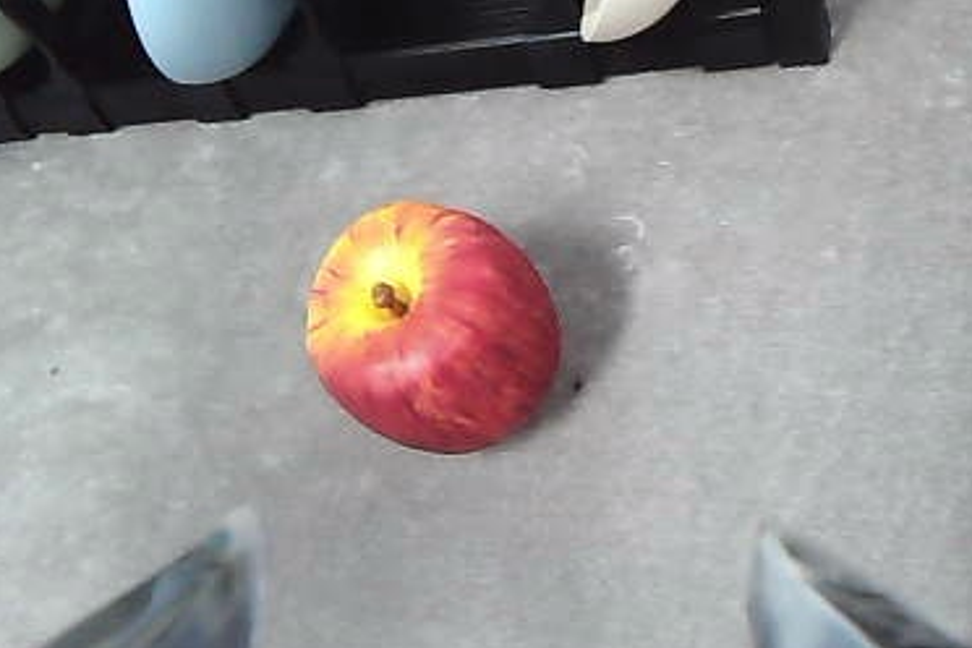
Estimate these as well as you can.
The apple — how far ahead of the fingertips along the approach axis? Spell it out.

Eighteen centimetres

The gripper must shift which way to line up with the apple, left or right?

Left

